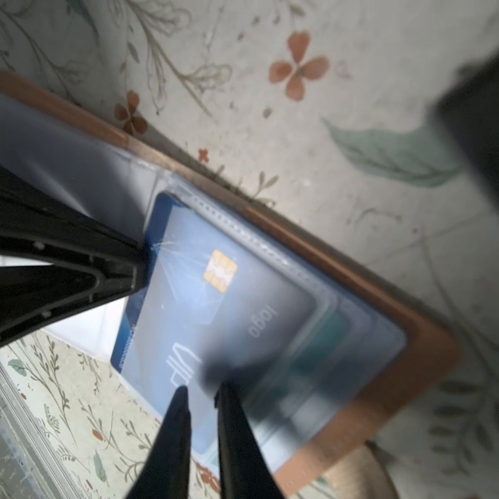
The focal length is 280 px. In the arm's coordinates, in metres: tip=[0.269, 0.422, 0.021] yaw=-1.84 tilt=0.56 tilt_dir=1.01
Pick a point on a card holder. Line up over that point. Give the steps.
Card holder: pixel (430, 345)
Where the gripper would land: (214, 397)
Gap right in the image ~ 0.054 m
Gap up in the image ~ 0.037 m
Image right, in the arm's axes = (cos(yaw), sin(yaw)) = (cos(-1.84), sin(-1.84)) = (-0.266, -0.964)
Image up, in the arm's axes = (-sin(yaw), cos(yaw)) = (0.964, -0.266)
Move = gap right * image right + gap up * image up = 0.054 * (-0.266, -0.964) + 0.037 * (0.964, -0.266) = (0.021, -0.062) m
Target = tip + move = (0.269, 0.422) + (0.021, -0.062) = (0.290, 0.360) m
Length of the move = sqrt(0.021**2 + (-0.062)**2) = 0.065 m
Lined up before moving (within 0.02 m)? 0.065 >= 0.02, so no
